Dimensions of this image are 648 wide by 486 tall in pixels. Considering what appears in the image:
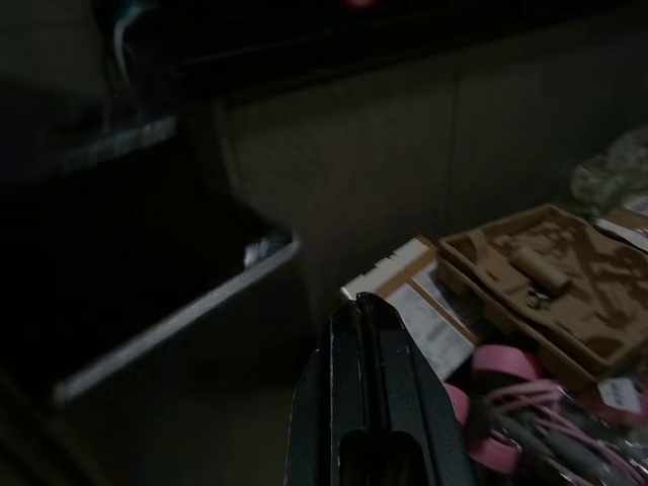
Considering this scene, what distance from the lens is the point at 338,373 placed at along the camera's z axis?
7.5 cm

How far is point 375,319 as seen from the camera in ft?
0.287

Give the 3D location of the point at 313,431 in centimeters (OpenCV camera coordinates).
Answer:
(-0.1, 3.3, 6.7)

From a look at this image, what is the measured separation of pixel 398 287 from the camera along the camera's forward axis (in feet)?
1.662

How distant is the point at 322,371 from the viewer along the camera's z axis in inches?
3.00

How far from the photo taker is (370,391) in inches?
3.02

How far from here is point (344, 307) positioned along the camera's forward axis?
0.094m

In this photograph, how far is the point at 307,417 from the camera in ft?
0.227

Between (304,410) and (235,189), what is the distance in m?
0.357

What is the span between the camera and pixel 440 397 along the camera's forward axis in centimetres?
7.4

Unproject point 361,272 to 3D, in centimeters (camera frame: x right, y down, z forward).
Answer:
(5.5, 5.2, 55.8)
